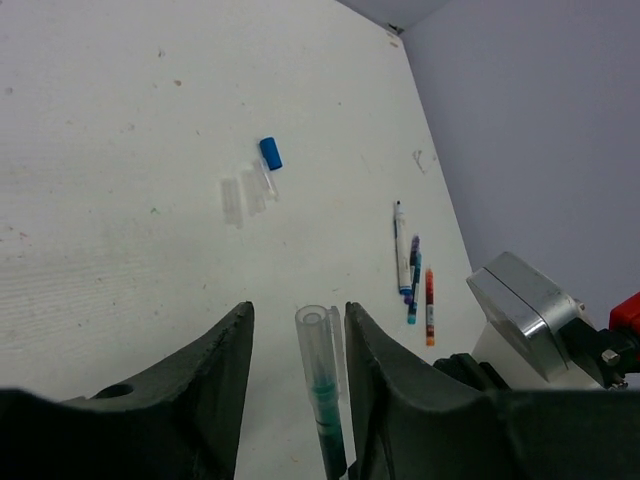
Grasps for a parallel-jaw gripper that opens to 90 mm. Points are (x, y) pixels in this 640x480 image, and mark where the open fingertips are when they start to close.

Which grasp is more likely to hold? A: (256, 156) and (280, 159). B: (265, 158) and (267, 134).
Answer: A

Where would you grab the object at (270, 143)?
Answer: [[254, 122], [282, 188]]

